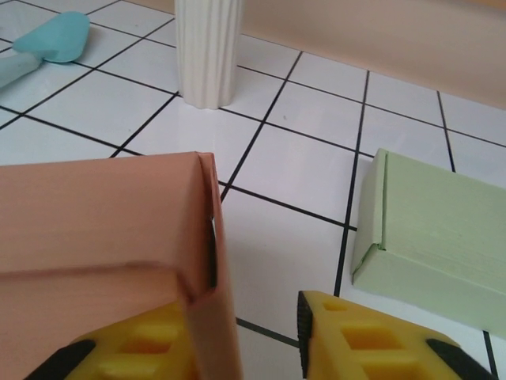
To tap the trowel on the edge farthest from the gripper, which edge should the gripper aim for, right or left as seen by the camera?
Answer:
left
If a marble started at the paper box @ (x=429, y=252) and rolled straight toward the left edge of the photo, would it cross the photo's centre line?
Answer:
yes
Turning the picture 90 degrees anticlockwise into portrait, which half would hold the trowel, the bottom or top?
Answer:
bottom
